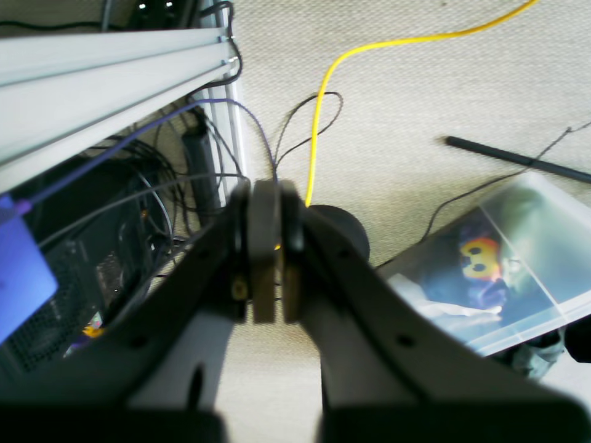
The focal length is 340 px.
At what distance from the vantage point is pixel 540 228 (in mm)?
555

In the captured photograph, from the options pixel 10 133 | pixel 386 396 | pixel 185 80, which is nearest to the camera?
pixel 386 396

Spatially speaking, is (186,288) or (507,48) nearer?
(186,288)

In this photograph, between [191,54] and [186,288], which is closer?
[186,288]

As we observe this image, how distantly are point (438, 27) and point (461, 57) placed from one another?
0.061 meters

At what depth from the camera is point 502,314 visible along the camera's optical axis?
0.508 meters

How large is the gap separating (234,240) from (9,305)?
0.348 feet

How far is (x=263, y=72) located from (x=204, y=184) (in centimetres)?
22.9

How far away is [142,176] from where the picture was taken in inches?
24.44

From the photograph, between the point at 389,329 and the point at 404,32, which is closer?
the point at 389,329

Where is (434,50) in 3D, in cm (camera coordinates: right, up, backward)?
(21.9, 27.0, -54.6)

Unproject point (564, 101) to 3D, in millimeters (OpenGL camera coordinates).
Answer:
(446, 199, -585)

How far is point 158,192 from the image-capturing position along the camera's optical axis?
2.154ft

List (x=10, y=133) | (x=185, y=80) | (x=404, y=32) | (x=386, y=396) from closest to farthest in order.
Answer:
(x=386, y=396) < (x=10, y=133) < (x=185, y=80) < (x=404, y=32)

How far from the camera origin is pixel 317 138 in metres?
0.622

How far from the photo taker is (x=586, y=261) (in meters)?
0.467

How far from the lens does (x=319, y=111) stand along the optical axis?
0.596 m

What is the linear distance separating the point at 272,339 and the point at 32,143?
833 millimetres

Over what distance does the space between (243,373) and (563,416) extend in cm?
105.7

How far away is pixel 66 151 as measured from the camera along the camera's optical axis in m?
0.181

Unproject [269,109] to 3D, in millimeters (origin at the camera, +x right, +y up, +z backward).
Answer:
(-46, 197, -594)

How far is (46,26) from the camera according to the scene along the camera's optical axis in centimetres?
53.2

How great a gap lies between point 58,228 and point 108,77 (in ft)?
1.094
